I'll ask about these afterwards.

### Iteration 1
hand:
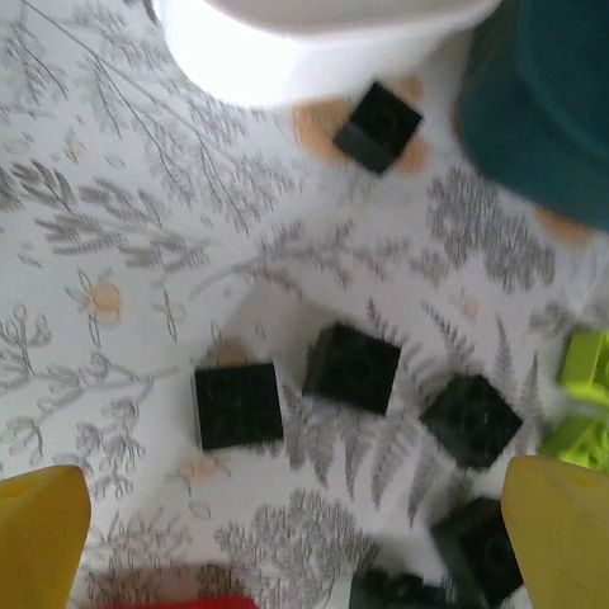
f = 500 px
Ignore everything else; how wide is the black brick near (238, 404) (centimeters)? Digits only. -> 3.1

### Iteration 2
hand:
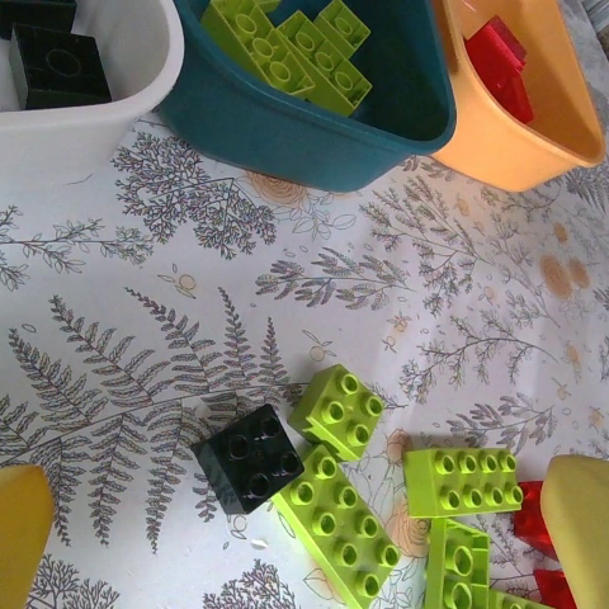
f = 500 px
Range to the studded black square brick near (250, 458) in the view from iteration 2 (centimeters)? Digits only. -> 19.0
